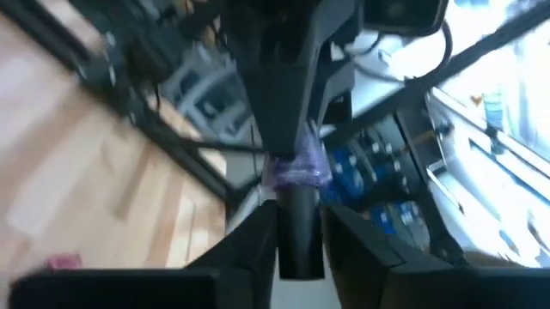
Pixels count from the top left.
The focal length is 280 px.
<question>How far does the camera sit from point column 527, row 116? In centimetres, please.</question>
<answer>294.2 centimetres</answer>
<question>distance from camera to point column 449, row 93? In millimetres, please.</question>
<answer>2969 millimetres</answer>
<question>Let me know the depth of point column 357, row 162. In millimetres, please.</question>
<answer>5187 millimetres</answer>
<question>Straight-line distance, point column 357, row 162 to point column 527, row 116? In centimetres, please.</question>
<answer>258.9 centimetres</answer>
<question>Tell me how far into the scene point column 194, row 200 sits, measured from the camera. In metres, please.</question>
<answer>0.610 metres</answer>
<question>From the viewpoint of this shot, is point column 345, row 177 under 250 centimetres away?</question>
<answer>no</answer>
